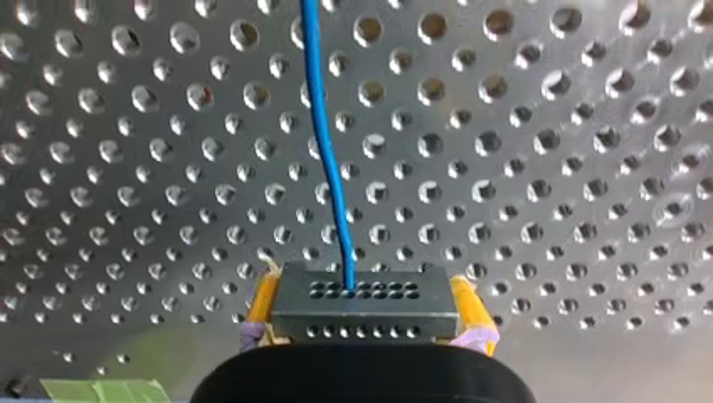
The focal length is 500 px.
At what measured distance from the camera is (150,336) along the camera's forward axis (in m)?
0.25

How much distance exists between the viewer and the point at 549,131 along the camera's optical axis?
177mm

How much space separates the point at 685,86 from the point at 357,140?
0.354 ft

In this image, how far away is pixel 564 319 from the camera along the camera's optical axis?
0.23 m

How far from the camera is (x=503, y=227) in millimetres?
200

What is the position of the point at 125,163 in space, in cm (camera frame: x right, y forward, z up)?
(-9.0, 19.5, 2.0)

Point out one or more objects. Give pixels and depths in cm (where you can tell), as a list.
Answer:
- connector [370,316]: 10.3 cm
- table [547,168]: 18.3 cm
- blue cable [327,151]

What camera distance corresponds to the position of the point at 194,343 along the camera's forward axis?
0.26 metres

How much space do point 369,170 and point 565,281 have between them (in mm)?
98

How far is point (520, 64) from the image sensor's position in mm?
163

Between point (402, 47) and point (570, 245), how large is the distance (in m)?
0.10

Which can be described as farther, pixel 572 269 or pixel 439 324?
pixel 572 269

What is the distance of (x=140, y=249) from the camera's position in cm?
22.0

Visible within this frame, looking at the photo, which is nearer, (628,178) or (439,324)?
(439,324)

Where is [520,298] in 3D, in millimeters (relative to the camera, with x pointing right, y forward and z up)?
(70, 221, -36)

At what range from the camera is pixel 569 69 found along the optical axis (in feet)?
0.53

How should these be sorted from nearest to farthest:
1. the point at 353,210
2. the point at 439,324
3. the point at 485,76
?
the point at 439,324
the point at 485,76
the point at 353,210

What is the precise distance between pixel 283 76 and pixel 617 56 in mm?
107
